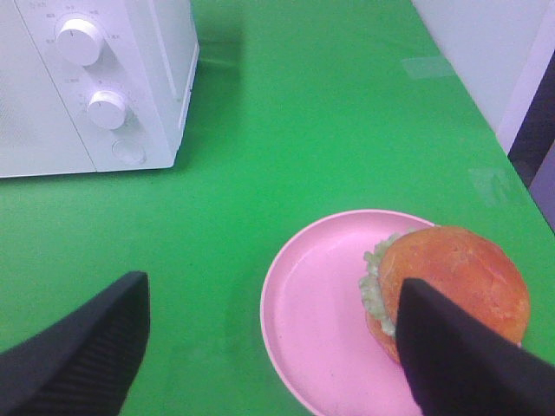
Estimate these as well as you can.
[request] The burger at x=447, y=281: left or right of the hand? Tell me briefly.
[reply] Should be right.
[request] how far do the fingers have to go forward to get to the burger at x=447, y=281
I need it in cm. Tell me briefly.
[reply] 14.8 cm more.
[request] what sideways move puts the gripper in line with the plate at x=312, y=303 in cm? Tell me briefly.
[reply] From here, 3.7 cm right.
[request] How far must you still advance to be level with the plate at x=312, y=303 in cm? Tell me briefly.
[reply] Around 22.9 cm forward.
